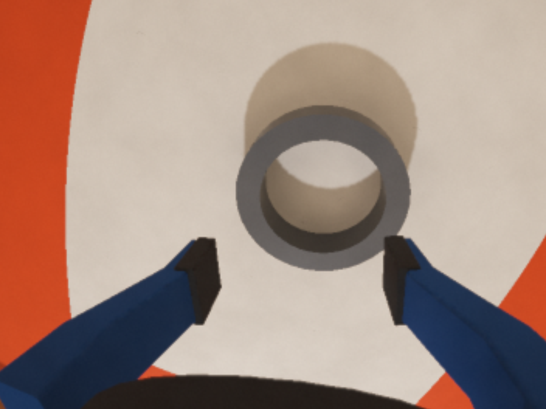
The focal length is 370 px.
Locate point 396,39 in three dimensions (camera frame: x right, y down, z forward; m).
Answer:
(0.071, -0.095, 0.193)

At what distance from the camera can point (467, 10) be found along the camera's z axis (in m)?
0.177

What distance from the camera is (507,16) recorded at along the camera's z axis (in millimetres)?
174

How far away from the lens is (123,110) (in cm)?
23.9

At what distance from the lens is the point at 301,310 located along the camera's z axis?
11.71 inches

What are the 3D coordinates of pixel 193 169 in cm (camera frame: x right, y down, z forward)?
(-5.5, -2.3, 25.1)

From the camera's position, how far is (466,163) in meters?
0.222

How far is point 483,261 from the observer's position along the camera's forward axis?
256 millimetres

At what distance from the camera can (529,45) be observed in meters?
0.180

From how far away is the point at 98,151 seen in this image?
25.6 centimetres

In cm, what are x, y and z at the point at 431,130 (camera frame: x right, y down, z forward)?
(9.9, -4.5, 21.6)

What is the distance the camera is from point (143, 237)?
0.285 m
